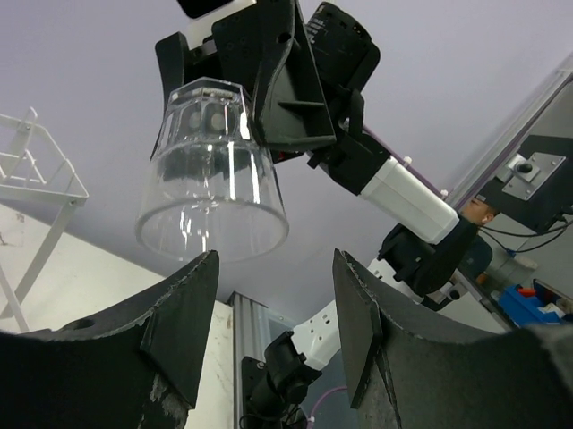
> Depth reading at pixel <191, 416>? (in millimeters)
520 millimeters.
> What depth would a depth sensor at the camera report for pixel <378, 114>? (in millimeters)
712 millimeters.
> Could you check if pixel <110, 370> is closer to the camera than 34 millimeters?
No.
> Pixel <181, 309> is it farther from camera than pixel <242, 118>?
No.
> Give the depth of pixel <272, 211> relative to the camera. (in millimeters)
146 millimeters.
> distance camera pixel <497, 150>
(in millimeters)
768 millimeters.
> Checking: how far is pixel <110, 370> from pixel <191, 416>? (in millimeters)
541 millimeters.
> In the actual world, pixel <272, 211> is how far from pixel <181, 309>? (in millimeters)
57 millimeters.
